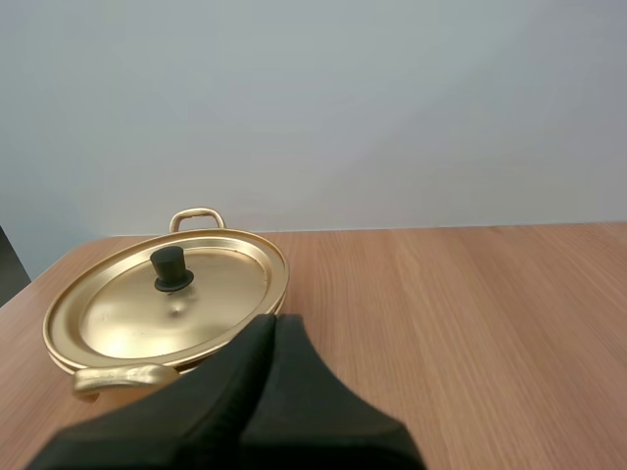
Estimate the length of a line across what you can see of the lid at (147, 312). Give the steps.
Actual size: about 16.8 cm
Opposite edges: (60, 367), (266, 238)
Apparent size = sqrt((266 - 60)^2 + (367 - 238)^2) = 243 px
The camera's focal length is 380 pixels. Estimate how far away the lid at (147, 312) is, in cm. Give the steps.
Distance = focal length * actual size / apparent size = 380 * 16.8 / 243 = 26.3 cm
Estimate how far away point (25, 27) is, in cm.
39.4
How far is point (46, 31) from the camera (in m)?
0.40
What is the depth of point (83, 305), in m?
0.27
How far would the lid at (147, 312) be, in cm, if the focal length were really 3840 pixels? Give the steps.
Distance = focal length * actual size / apparent size = 3840 * 16.8 / 243 = 265.5 cm
